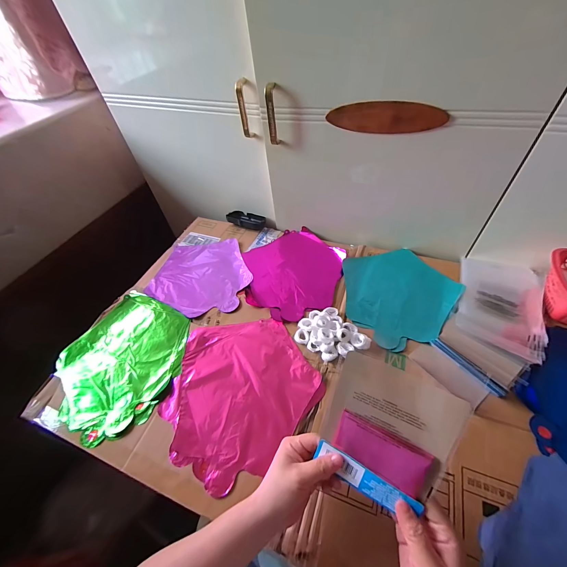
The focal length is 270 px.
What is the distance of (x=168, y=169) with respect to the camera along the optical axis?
96.3 cm

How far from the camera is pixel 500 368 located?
0.436 m

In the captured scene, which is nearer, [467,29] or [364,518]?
[364,518]

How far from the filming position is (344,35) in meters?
0.566

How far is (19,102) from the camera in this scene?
956 mm

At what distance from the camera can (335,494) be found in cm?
36.8

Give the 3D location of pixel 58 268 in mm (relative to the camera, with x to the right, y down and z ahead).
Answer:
(-673, -45, 808)

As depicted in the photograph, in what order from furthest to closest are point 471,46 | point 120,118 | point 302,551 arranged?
point 120,118
point 471,46
point 302,551

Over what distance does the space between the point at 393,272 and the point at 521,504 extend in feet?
1.317

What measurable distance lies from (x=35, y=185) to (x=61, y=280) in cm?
27.1

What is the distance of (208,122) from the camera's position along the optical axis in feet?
3.319

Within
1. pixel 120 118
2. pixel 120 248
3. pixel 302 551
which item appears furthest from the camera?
pixel 120 248

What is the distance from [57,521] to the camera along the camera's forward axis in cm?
91.7

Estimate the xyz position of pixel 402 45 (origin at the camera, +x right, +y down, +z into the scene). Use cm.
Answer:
(25.2, -50.5, 57.4)

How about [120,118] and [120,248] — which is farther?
[120,248]

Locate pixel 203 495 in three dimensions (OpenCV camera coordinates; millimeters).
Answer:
(-111, 293, 373)

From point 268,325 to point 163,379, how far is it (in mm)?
210

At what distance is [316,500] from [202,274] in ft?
1.589

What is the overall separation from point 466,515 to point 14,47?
5.179 feet

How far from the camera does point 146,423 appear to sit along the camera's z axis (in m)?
0.443

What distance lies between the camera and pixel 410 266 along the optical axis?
60.4 cm

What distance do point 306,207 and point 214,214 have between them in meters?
0.579

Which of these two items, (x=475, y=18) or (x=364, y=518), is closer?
(x=364, y=518)
